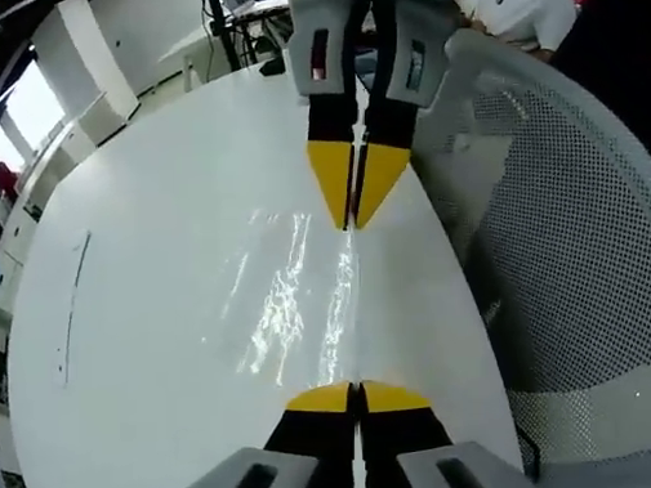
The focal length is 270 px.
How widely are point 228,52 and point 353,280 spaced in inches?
35.39

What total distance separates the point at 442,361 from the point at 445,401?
0.108ft

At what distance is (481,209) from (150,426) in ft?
1.38

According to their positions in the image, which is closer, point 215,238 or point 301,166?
point 215,238

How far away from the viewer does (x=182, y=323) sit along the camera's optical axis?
0.25 metres

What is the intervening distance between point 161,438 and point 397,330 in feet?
0.86

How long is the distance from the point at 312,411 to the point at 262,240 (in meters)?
0.22

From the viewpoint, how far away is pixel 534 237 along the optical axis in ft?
0.63

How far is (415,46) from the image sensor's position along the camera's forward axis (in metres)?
0.10

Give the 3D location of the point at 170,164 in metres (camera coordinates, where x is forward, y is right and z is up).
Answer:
(0.421, -0.277, 0.143)

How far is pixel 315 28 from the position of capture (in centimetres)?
10.0

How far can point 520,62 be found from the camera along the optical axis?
159mm

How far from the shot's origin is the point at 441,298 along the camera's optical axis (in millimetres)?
214

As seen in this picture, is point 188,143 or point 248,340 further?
point 188,143

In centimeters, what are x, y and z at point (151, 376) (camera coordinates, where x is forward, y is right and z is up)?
(22.9, -19.3, -13.8)

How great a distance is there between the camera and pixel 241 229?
0.30 meters

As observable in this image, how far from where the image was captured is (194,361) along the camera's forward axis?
23.0 centimetres

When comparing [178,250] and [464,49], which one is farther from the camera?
[178,250]

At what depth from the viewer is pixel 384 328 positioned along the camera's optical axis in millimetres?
212

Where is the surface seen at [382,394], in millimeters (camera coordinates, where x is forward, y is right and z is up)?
(91, 20, -57)

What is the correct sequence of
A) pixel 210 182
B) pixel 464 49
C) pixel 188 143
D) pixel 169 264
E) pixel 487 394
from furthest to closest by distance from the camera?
pixel 188 143 → pixel 210 182 → pixel 169 264 → pixel 464 49 → pixel 487 394

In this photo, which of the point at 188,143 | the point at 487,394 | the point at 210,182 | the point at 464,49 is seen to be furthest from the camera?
the point at 188,143

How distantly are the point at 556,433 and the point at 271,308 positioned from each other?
11.42 inches
